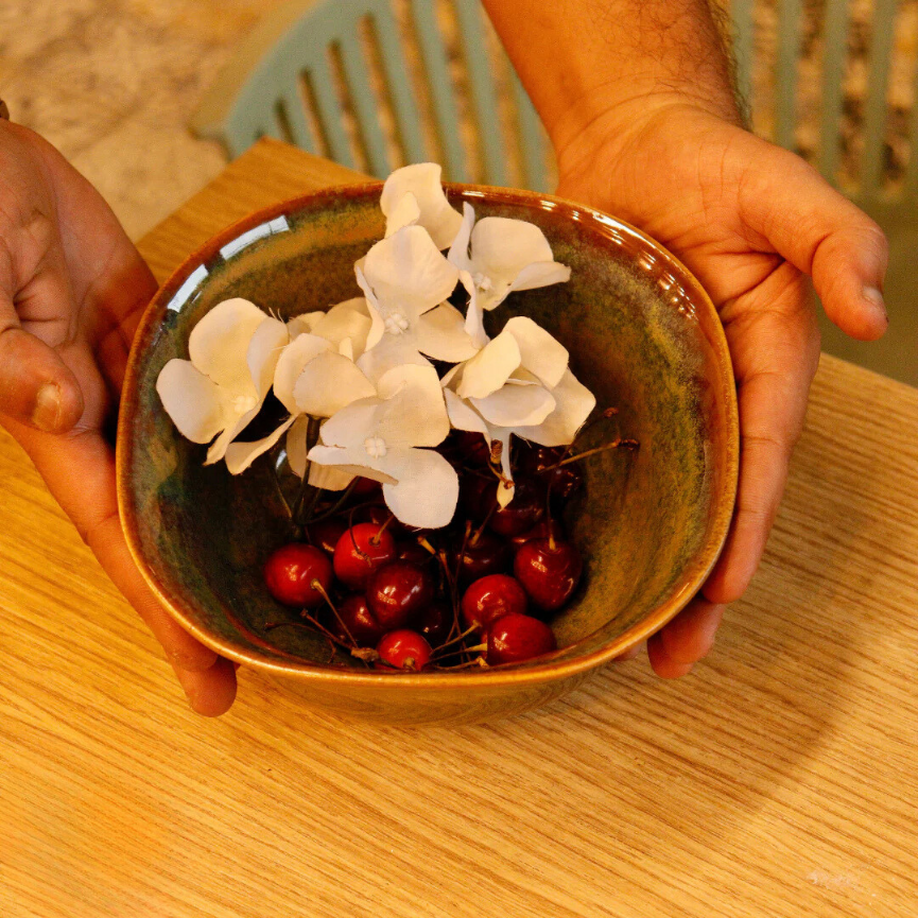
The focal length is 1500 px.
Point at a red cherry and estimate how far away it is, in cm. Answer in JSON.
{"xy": [518, 640], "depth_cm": 46.8}
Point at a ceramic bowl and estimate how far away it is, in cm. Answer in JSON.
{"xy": [610, 527], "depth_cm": 50.9}
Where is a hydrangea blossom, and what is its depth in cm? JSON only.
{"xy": [390, 361], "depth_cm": 49.3}
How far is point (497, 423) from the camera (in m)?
0.48
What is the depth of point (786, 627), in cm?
51.2
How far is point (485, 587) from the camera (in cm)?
49.0
